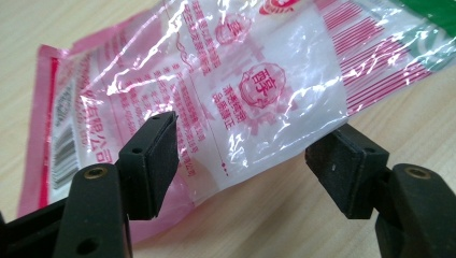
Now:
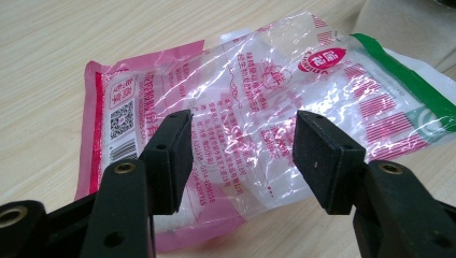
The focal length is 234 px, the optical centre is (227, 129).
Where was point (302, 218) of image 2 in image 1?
[282, 199]
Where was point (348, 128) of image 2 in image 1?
[319, 73]
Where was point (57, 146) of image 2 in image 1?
[17, 145]
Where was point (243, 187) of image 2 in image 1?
[196, 167]
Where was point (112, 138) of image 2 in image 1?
[56, 126]
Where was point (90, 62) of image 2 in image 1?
[44, 48]
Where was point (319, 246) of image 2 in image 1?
[304, 232]
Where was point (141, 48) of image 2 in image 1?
[103, 30]
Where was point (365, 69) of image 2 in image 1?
out of view
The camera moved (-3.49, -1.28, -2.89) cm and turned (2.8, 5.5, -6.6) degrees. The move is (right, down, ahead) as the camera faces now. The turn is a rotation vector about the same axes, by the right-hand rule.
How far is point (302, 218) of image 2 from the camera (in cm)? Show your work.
Match in image 1: (282, 199)
Lens distortion: small
Corrected for the turn = (282, 199) rotated by (-2.8, -5.5, 6.6) degrees = (250, 215)
Parallax in x = 250 - 302 = -52 px
Pixels from centre = 250 - 227 = 23 px
Depth = (focal length * move right - pixels from centre * move ahead) / parallax = (234 * (-3.49) - 23 * (-2.89)) / (-52) = (-816.66 - (-66.47)) / (-52) = -750.19 / (-52) = 14.4 cm
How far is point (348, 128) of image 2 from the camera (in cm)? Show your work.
Match in image 1: (319, 73)
Lens distortion: small
Corrected for the turn = (319, 73) rotated by (-2.8, -5.5, 6.6) degrees = (298, 96)
Parallax in x = 298 - 348 = -50 px
Pixels from centre = 298 - 227 = 71 px
Depth = (focal length * move right - pixels from centre * move ahead) / parallax = (234 * (-3.49) - 71 * (-2.89)) / (-50) = (-816.66 - (-205.19)) / (-50) = -611.47 / (-50) = 12.2 cm
